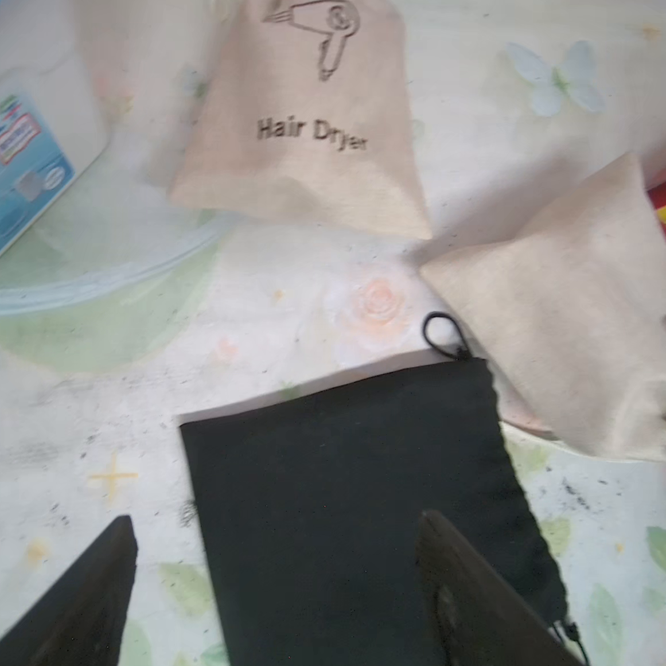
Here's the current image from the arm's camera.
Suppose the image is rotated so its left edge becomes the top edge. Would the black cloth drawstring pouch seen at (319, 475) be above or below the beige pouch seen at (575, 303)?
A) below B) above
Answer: B)
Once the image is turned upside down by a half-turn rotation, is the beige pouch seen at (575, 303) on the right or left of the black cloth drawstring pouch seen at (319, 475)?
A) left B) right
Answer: A)
